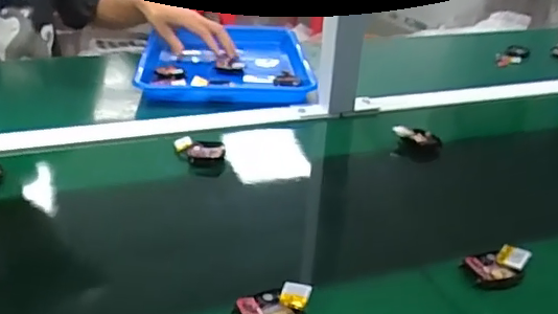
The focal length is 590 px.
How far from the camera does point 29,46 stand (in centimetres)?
96.7

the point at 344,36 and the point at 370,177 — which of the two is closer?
the point at 344,36

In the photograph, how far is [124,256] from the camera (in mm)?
1018

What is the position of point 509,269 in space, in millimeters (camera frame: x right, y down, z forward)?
(192, 94, 490)

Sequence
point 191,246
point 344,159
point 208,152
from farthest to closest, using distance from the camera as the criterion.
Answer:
point 191,246
point 344,159
point 208,152

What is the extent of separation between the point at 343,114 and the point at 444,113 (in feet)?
1.278

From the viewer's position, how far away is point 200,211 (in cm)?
100.1

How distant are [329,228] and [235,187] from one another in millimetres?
198

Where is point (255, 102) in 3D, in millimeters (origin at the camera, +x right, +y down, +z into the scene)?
(-31, -73, 786)

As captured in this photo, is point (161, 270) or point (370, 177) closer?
point (370, 177)

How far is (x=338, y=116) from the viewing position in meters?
0.777

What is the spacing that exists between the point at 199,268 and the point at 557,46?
76.8 cm

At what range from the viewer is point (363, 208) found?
0.851m

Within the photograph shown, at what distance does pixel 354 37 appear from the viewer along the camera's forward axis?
742 mm

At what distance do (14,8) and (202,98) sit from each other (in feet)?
1.263

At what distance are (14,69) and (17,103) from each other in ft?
0.601

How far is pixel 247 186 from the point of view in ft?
3.188

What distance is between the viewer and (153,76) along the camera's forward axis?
837 millimetres

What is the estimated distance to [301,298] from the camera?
1.398ft

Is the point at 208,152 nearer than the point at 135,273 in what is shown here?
Yes

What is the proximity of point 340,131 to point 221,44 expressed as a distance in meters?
0.262

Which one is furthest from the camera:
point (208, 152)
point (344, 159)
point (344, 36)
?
point (344, 159)

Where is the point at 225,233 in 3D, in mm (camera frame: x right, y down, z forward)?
(-91, 129, 991)
